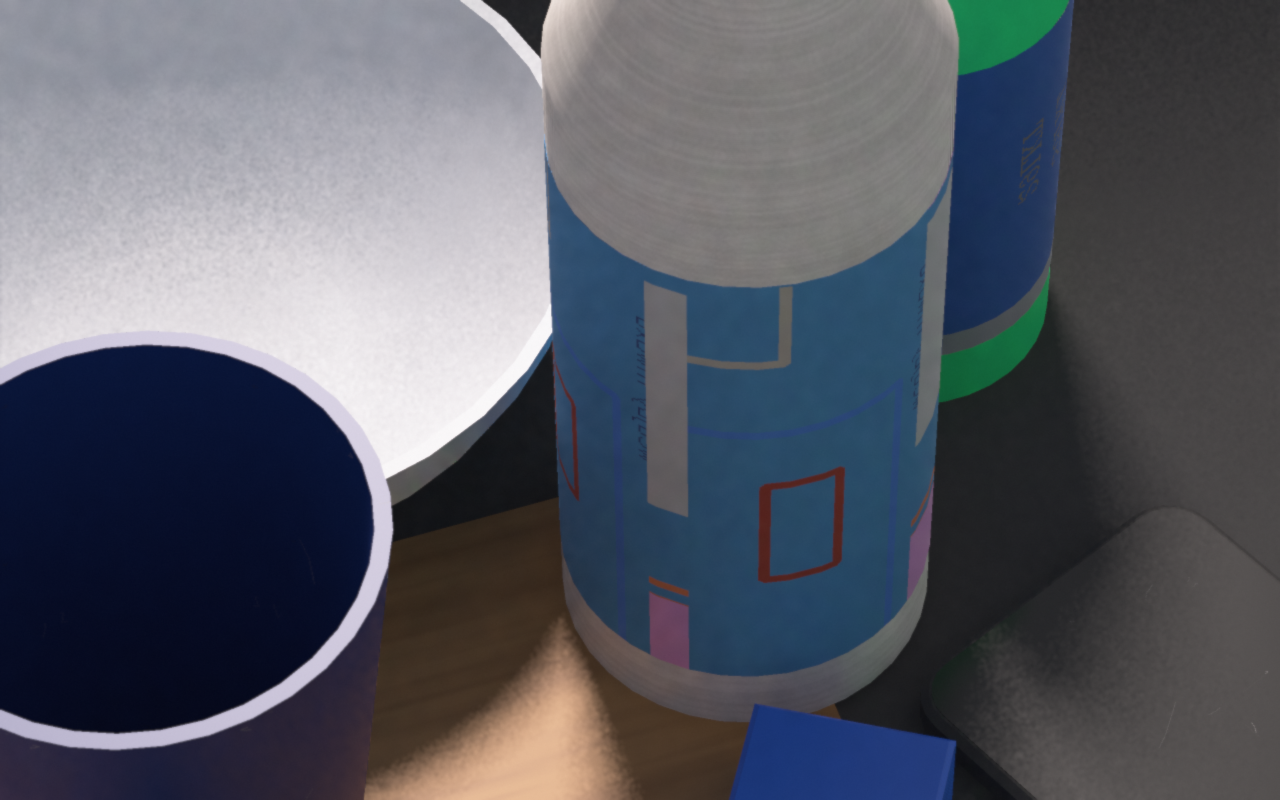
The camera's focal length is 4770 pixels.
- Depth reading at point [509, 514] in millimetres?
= 921
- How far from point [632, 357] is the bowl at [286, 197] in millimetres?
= 168
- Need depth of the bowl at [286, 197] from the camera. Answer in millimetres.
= 965
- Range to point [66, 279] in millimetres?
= 953
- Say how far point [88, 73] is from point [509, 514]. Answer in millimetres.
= 129
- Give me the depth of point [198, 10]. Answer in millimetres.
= 962
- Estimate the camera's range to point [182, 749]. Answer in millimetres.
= 759
